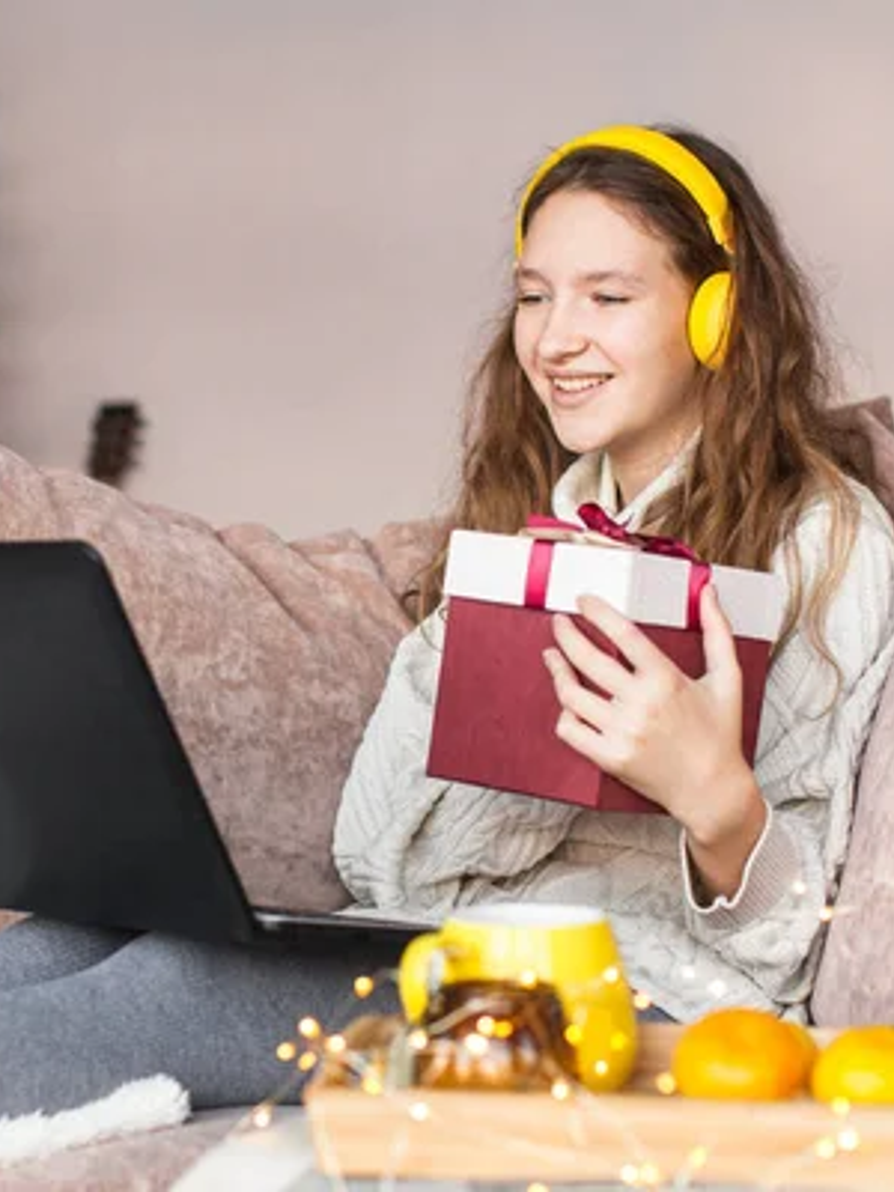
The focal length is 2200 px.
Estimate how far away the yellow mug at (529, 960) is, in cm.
106.2
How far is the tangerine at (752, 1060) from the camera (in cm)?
98.9
